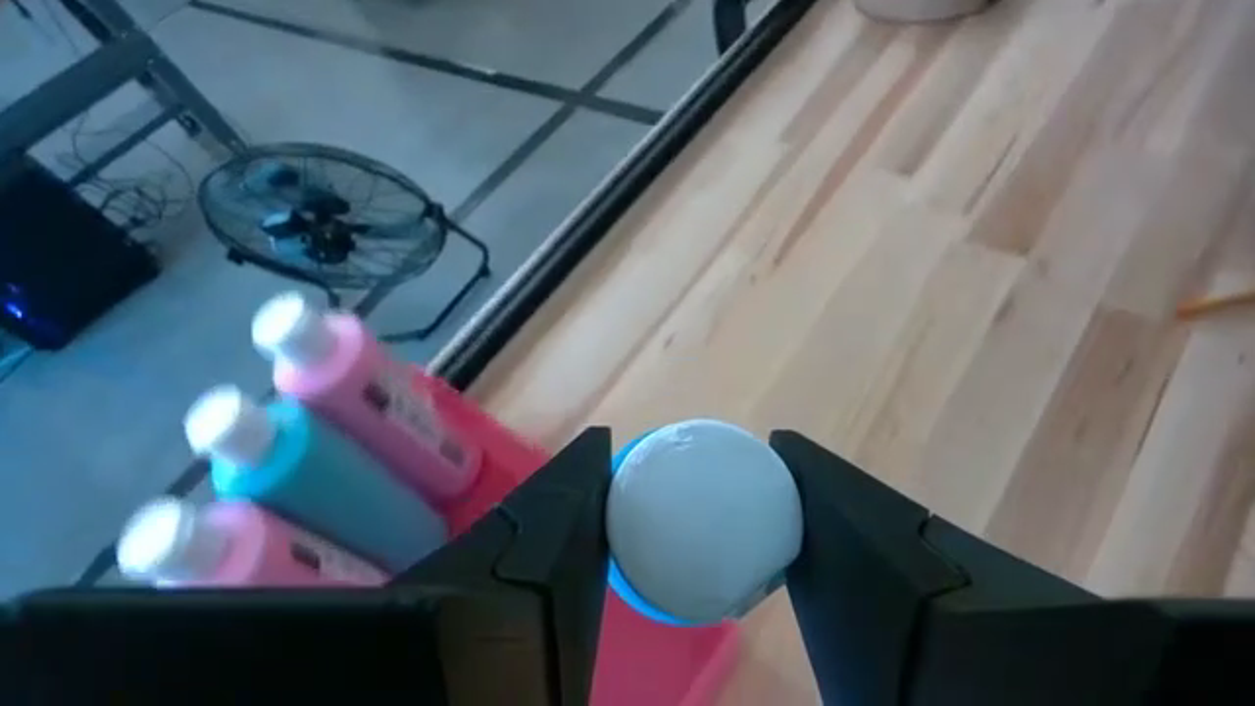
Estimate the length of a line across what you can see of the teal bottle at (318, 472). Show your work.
Real span ~ 4.3 cm
Edges: (297, 522), (336, 432)
Span in pixels = sqrt((336 - 297)**2 + (522 - 432)**2) = 98 px
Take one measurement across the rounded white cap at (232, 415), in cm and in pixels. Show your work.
Real span ~ 2.8 cm
Edges: (221, 457), (240, 391)
Span in pixels = sqrt((240 - 221)**2 + (457 - 391)**2) = 69 px
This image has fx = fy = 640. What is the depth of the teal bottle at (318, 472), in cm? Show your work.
Depth = focal length * real span / span in pixels = 640 * 4.3 / 98 = 28.1 cm
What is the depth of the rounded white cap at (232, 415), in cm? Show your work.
Depth = focal length * real span / span in pixels = 640 * 2.8 / 69 = 26.0 cm
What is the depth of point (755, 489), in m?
0.09
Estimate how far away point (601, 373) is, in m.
0.42
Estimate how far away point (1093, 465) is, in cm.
31.0
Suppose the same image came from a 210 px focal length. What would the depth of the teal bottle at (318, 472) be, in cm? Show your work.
Depth = focal length * real span / span in pixels = 210 * 4.3 / 98 = 9.2 cm
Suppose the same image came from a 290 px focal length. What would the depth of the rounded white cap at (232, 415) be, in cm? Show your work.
Depth = focal length * real span / span in pixels = 290 * 2.8 / 69 = 11.8 cm
